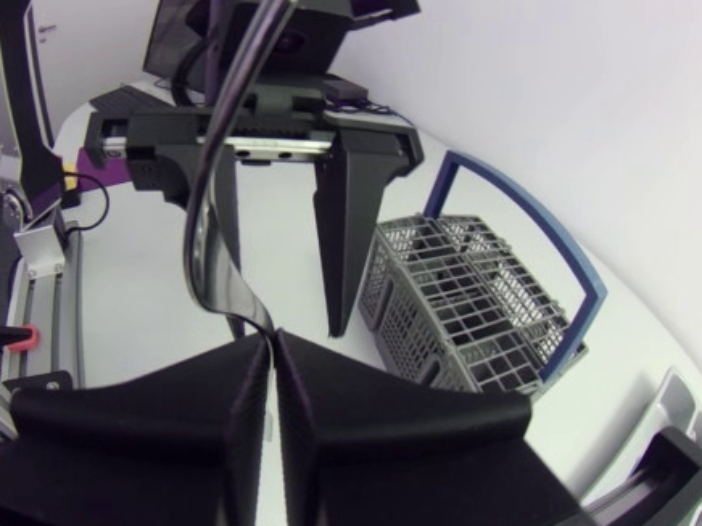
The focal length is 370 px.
- distance camera to the point at (338,316) (centimetres): 15.3
- the point at (266,94) range from camera (centimetres): 13.5
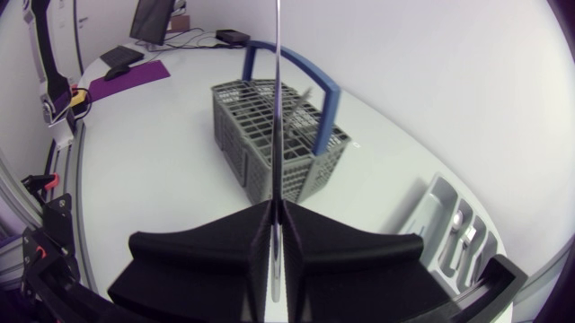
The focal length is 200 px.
- distance camera to the point at (358,114) (centimetres): 62.4
- the point at (221,193) range from camera (centimetres): 32.8
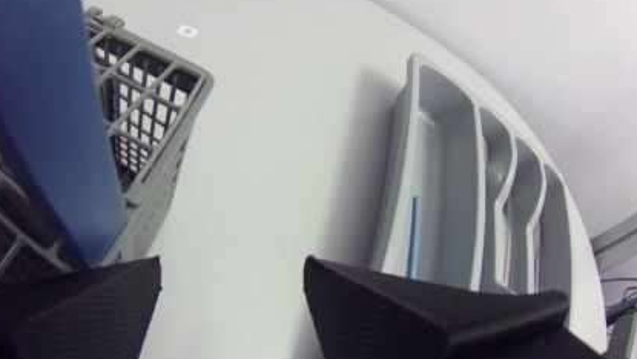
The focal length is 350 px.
- distance camera to the point at (462,286) (centimetres): 24.1
- the point at (214,278) range from camera (centimetres): 20.3
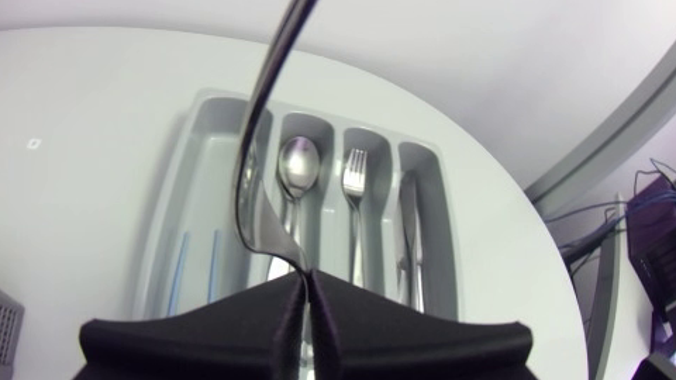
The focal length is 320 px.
- distance camera to the point at (264,26) (centimetres): 46.0
- the point at (366,28) range from camera (centimetres): 47.9
